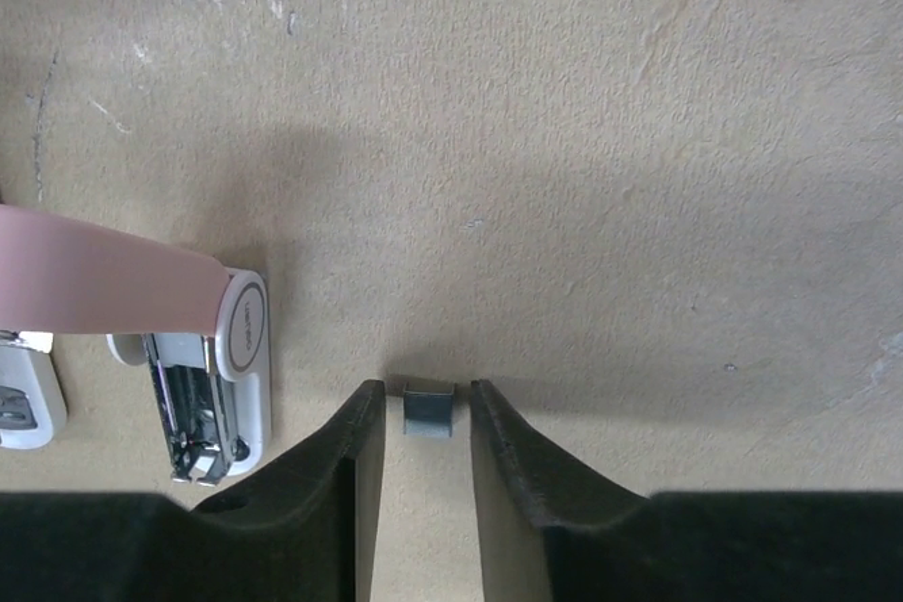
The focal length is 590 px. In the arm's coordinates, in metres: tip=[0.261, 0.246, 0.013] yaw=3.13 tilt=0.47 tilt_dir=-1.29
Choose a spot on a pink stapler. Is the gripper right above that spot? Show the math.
Pink stapler: at (18, 268)
Where the gripper would land: (428, 388)
Offset right in the image ≈ -0.042 m
Offset up in the image ≈ 0.055 m
Image right, in the arm's axes = (cos(yaw), sin(yaw)) = (cos(3.13), sin(3.13)) = (-1.000, 0.012)
Image up, in the arm's axes = (-sin(yaw), cos(yaw)) = (-0.012, -1.000)
Move = offset right × image right + offset up × image up = -0.042 × (-1.000, 0.012) + 0.055 × (-0.012, -1.000) = (0.041, -0.056) m
New position = tip + move = (0.261, 0.246) + (0.041, -0.056) = (0.302, 0.190) m
Distance to move = √(0.041² + (-0.056)²) = 0.069 m
Lined up (within 0.02 m)? 0.069 ≥ 0.02, so no
